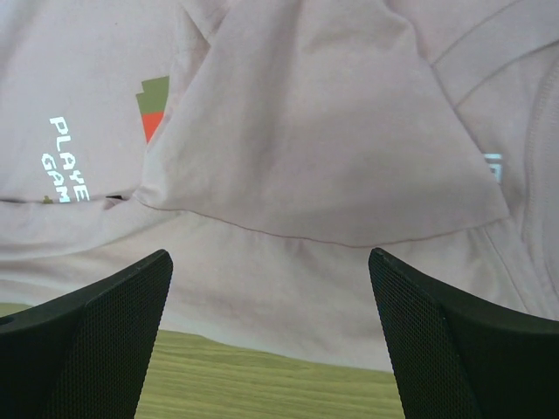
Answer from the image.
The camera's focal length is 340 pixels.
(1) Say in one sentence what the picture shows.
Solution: The picture shows a crumpled, light-coloured printed garment on a wooden surface, with two black gripper fingers in front of it.
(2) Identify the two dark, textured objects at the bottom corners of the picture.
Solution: They are the fingers of the gripper.
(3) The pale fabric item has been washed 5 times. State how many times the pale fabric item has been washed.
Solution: 5 times
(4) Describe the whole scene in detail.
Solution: A pale, greyish-white garment, apparently a shirt, lies loosely folded and wrinkled on a wooden surface. Part of a printed design shows on it, with white lettering and a blocky green and orange-red shape. Two dark gripper fingers reach in from the lower left and lower right corners.
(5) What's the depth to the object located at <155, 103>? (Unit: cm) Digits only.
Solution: 22.3
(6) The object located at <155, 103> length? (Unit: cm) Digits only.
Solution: 3.8
